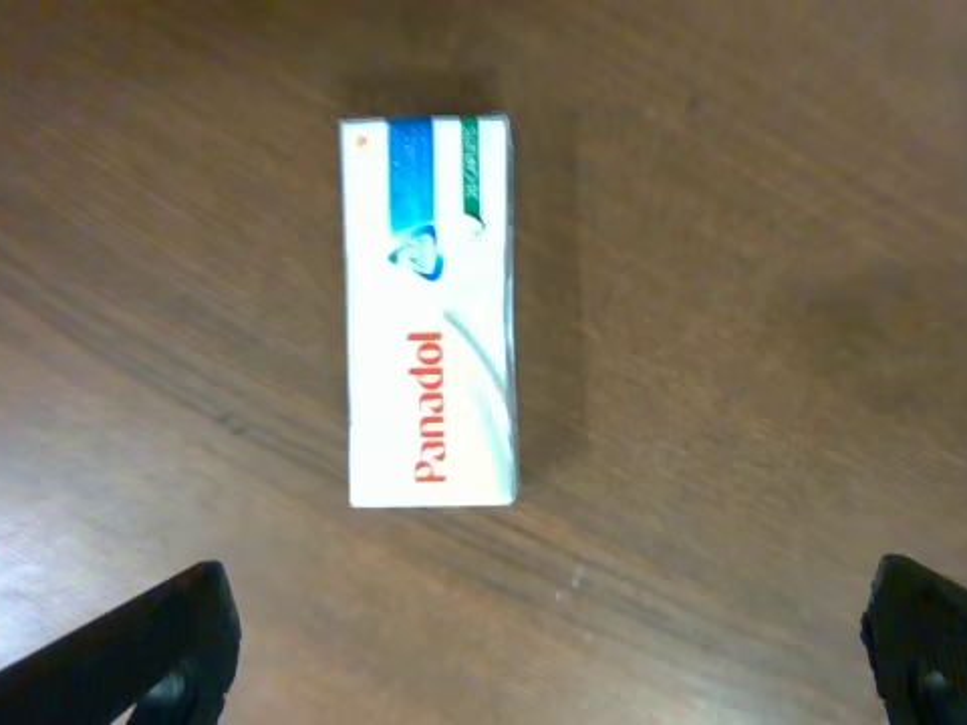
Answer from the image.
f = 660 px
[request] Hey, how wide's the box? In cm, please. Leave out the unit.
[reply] 5.0
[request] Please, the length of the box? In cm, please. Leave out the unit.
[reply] 11.8
